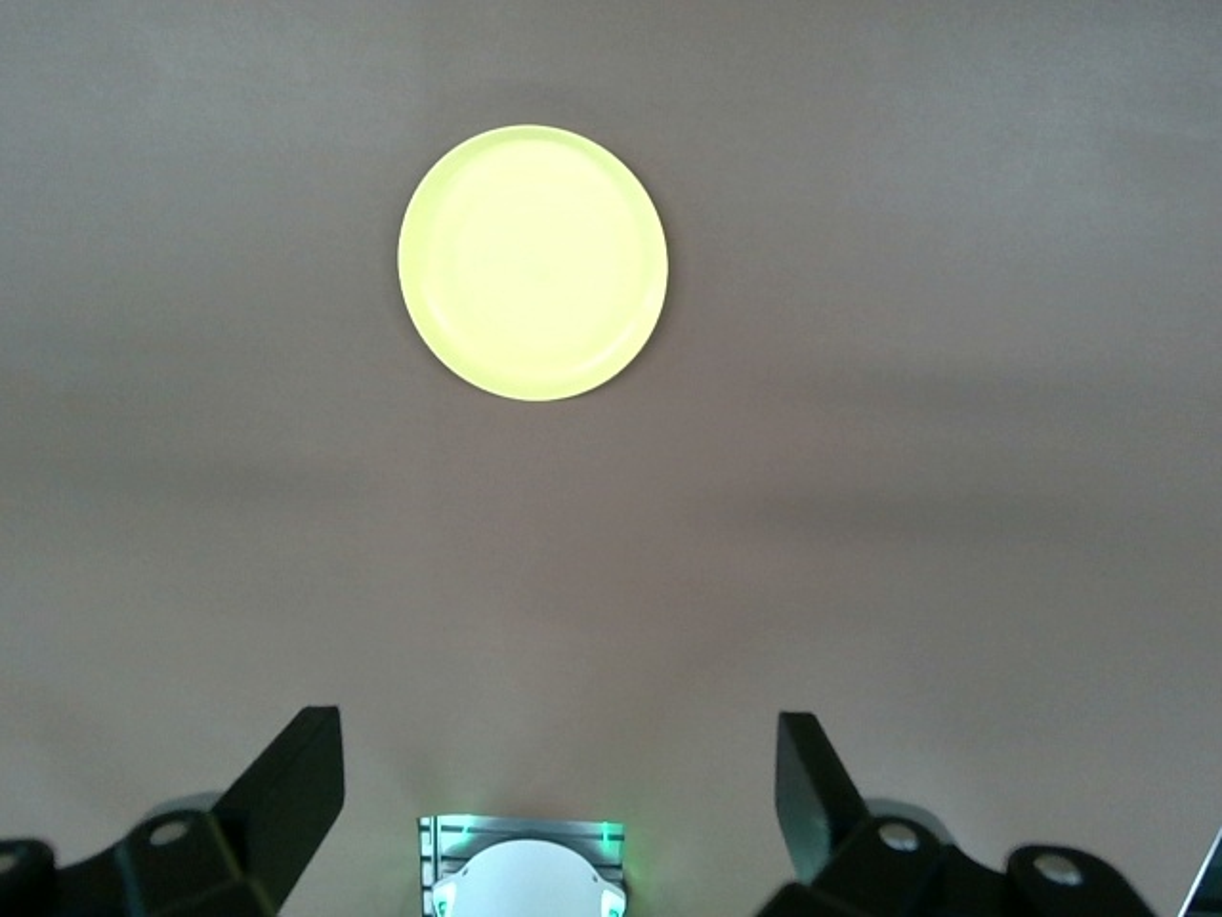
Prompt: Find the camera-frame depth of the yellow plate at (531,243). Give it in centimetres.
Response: About 51.4 cm.

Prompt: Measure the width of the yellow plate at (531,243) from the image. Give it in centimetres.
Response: Something like 18.4 cm.

